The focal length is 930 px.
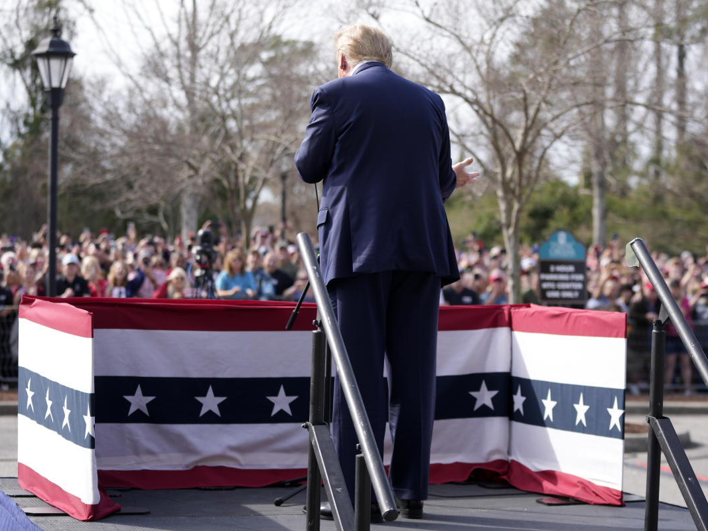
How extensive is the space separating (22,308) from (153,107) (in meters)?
15.8

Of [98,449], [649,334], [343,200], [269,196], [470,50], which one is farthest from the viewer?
[269,196]

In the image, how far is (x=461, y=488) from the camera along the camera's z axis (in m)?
4.95

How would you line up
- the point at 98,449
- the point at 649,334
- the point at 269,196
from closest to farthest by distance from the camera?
the point at 98,449 → the point at 649,334 → the point at 269,196

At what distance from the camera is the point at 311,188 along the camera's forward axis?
31.9 m

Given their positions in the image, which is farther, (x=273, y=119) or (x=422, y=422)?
(x=273, y=119)

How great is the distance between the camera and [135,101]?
66.3 feet

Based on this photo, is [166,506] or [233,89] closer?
[166,506]

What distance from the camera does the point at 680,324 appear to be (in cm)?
308

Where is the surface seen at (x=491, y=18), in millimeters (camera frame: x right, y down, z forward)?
(1595, -2863, 10797)

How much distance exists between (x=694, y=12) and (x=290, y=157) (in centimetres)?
1309

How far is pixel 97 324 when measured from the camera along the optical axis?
15.5 ft

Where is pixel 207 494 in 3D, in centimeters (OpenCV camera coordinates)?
(-74, 115, 467)

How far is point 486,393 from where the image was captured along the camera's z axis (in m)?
5.31

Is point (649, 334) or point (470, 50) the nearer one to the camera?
point (470, 50)

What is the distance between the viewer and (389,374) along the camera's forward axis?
4.01m

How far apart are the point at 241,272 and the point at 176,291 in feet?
3.76

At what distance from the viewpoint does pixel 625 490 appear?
674 cm

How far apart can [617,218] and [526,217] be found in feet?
13.4

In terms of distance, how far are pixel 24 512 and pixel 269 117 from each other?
678 inches

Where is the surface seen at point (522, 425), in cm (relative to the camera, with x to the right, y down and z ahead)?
(94, 90, 520)

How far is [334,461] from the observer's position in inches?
119

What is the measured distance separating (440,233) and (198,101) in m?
16.8
